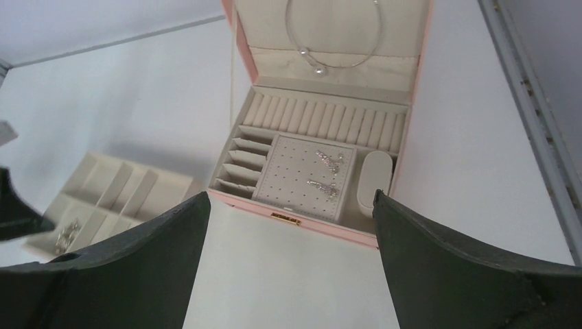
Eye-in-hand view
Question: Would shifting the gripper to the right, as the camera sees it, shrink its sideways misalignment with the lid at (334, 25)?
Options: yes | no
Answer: yes

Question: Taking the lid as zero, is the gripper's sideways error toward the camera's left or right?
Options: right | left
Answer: left

